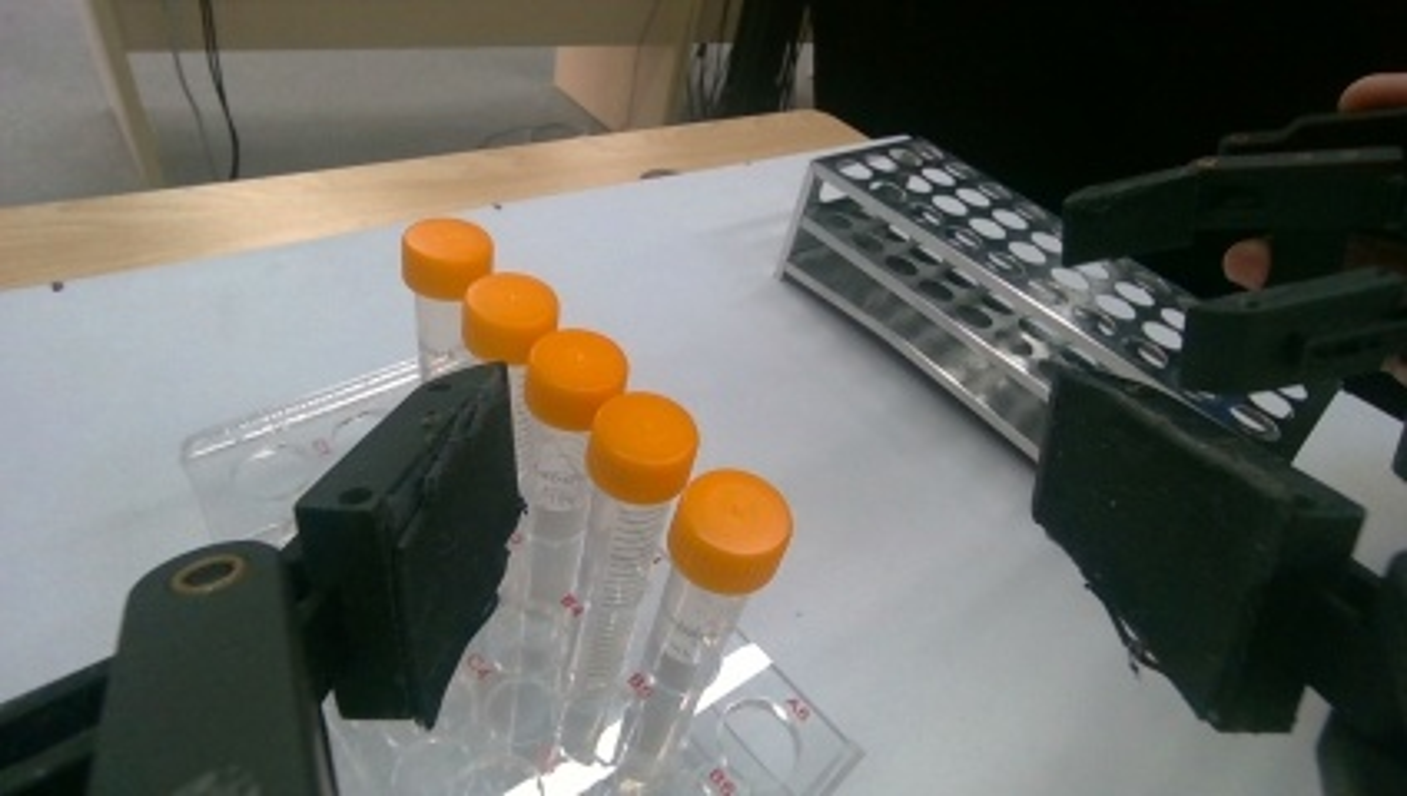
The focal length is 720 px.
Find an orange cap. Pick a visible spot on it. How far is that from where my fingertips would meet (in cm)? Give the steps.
Where the fingertips would meet: at (767, 410), depth: about 11.2 cm
Orange cap: at (731, 532), depth: about 12.4 cm
Forward = object depth - fingertip depth = 12.4 - 11.2 = 1.2 cm
Right of the fingertips: about -0.5 cm
Down from the fingertips: about 2.1 cm
Total distance = sqrt(forward^2 + right^2 + down^2) = sqrt(1.2^2 + (-0.5)^2 + 2.1^2) = 2.5 cm
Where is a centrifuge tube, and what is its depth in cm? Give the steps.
Position in the image: (642, 446)
Opposite edges: (561, 745), (656, 396)
Apparent size = sqrt((656 - 561)^2 + (745 - 396)^2) = 362 px
Physical size: about 7.3 cm
Distance = focal length * physical size / apparent size = 720 * 7.3 / 362 = 14.5 cm
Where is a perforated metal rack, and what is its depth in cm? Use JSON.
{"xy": [897, 263], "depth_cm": 37.5}
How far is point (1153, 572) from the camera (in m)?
0.079
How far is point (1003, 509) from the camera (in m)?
0.319
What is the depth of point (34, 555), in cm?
21.5
